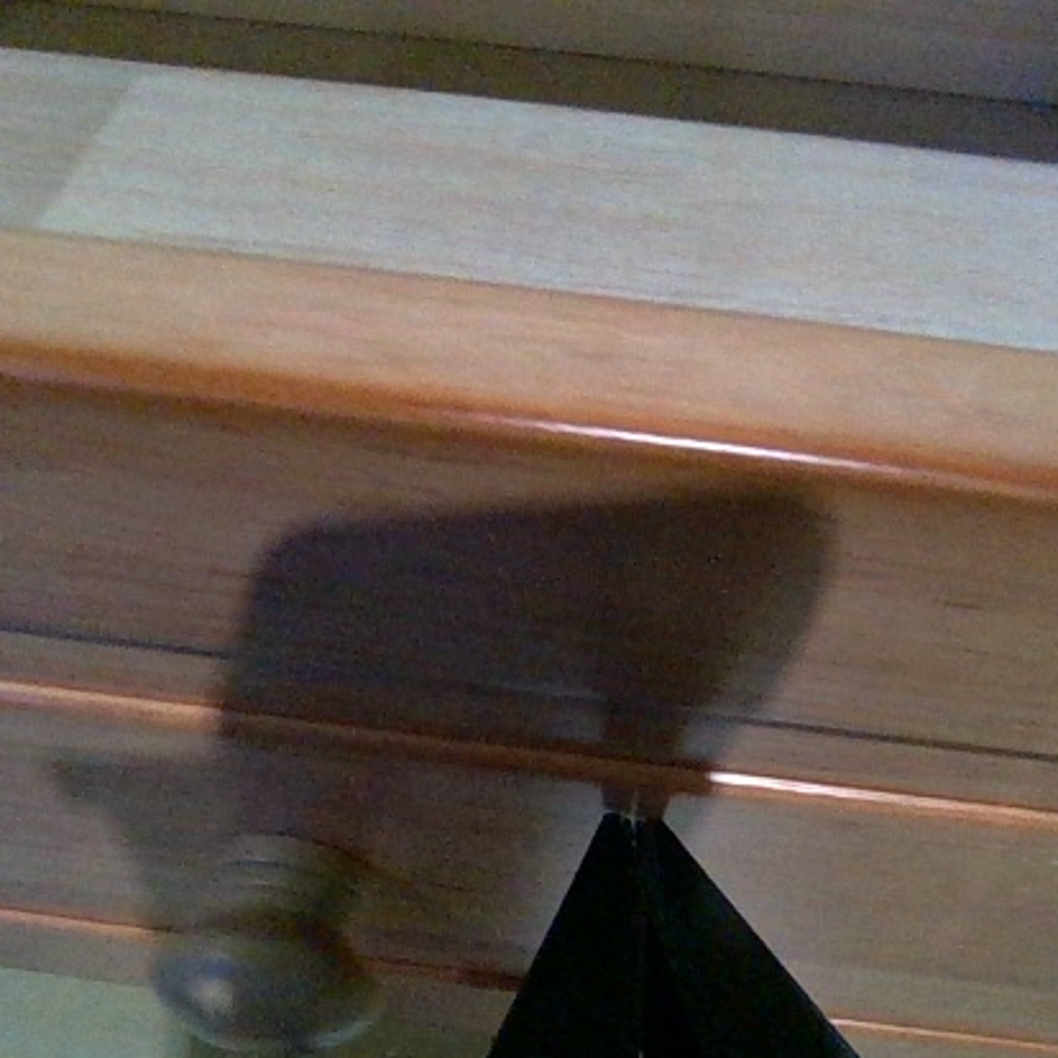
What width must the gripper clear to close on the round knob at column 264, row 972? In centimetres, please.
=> 1.9
